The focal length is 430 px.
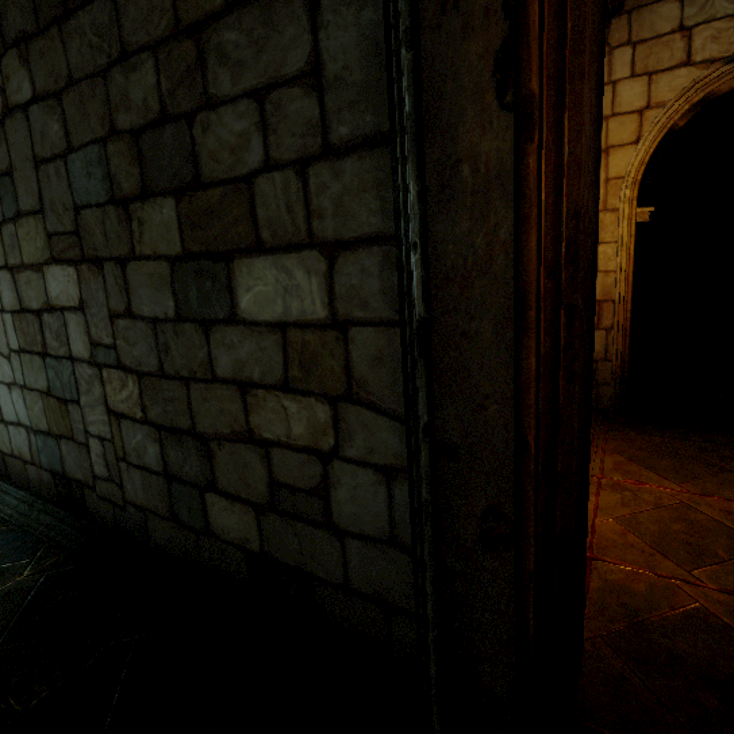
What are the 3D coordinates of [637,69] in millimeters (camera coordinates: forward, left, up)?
(4550, -2981, 3282)

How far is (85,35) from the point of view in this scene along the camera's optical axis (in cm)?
240

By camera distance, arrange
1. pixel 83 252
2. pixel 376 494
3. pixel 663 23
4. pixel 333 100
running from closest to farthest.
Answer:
pixel 333 100 → pixel 376 494 → pixel 83 252 → pixel 663 23

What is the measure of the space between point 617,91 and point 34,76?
5498 millimetres

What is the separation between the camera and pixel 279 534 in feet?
8.22

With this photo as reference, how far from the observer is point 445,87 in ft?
4.11

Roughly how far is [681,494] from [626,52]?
184 inches

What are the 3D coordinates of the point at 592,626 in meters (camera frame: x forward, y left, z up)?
(2.59, -1.32, -1.51)

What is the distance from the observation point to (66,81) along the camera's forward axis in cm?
260

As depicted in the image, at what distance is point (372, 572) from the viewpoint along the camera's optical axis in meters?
2.20

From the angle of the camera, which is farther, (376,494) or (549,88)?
(376,494)

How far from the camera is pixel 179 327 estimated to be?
8.31ft

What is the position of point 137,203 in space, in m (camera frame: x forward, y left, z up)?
(2.50, 1.33, 0.95)

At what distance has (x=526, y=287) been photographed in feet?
4.13

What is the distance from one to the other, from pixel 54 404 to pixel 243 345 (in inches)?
95.4

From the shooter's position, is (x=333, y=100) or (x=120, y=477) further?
(x=120, y=477)

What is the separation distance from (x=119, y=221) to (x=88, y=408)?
1552 mm

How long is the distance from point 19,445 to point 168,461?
2.40 meters

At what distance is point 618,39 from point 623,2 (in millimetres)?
334

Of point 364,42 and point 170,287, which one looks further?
point 170,287

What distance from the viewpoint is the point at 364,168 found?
1.68 meters

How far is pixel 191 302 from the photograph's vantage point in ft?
7.94

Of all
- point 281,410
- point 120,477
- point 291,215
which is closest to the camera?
point 291,215
